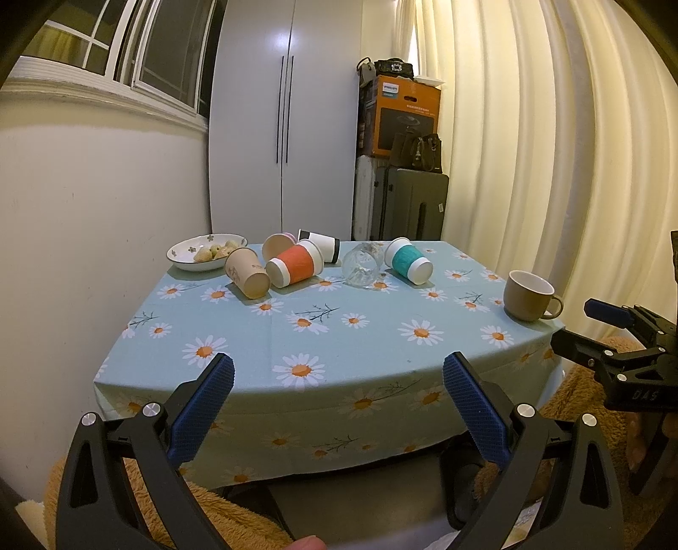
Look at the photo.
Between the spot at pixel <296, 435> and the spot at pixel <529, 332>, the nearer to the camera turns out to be the spot at pixel <296, 435>.
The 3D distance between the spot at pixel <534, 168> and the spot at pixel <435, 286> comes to 0.85 m.
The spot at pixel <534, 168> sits 0.80 m from the camera.
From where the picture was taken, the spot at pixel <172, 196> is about 1.03 m away.
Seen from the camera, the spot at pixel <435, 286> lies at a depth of 0.52 m.
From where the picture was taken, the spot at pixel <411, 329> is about 0.38 m away.
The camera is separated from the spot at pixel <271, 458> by 0.32 m.
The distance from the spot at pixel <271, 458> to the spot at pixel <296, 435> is 0.08 m.
